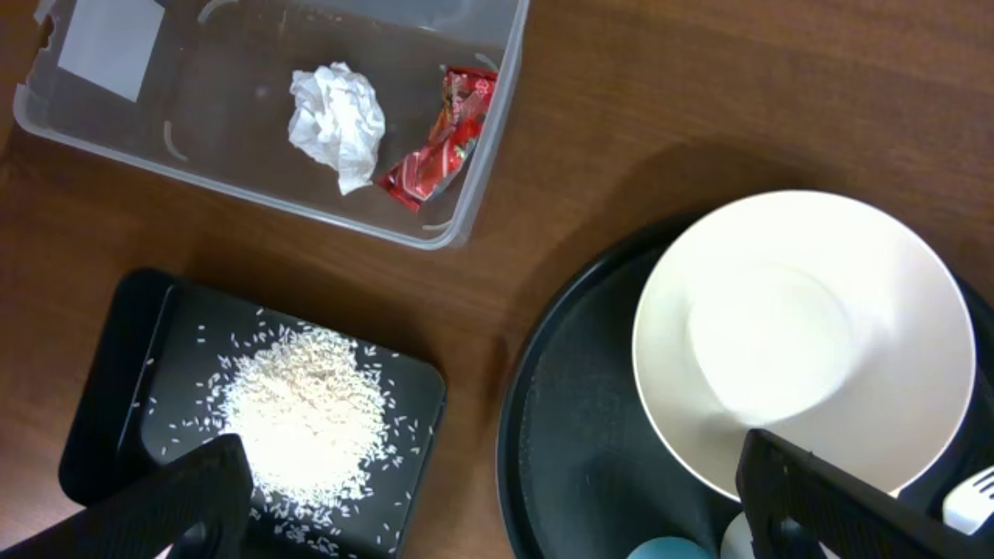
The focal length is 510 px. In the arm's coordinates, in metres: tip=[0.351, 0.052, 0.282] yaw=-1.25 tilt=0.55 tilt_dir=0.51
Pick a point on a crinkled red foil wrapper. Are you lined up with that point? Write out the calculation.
Crinkled red foil wrapper: at (415, 180)
Spot straight below the gripper: (541, 357)
Offset right in the image ≈ -0.091 m
Offset up in the image ≈ 0.129 m
Image right, in the arm's axes = (cos(yaw), sin(yaw)) = (cos(-1.25), sin(-1.25)) = (0.315, -0.949)
Image up, in the arm's axes = (-sin(yaw), cos(yaw)) = (0.949, 0.315)
Move = offset right × image right + offset up × image up = -0.091 × (0.315, -0.949) + 0.129 × (0.949, 0.315) = (0.094, 0.127) m
New position = tip + move = (0.351, 0.052) + (0.094, 0.127) = (0.445, 0.179) m
Length of the move = √(0.094² + 0.127²) = 0.158 m
Lined up (within 0.02 m)? 0.158 ≥ 0.02, so no
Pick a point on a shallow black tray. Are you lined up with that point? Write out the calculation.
Shallow black tray: at (601, 494)
Spot straight below the gripper: (541, 357)
Offset right in the image ≈ 0.045 m
Offset up in the image ≈ -0.100 m
Image right, in the arm's axes = (cos(yaw), sin(yaw)) = (cos(-1.25), sin(-1.25)) = (0.315, -0.949)
Image up, in the arm's axes = (-sin(yaw), cos(yaw)) = (0.949, 0.315)
Move = offset right × image right + offset up × image up = 0.045 × (0.315, -0.949) + (-0.100) × (0.949, 0.315) = (-0.081, -0.074) m
New position = tip + move = (0.351, 0.052) + (-0.081, -0.074) = (0.270, -0.022) m
Length of the move = √((-0.081)² + (-0.074)²) = 0.110 m
Lined up (within 0.02 m)? 0.110 ≥ 0.02, so no
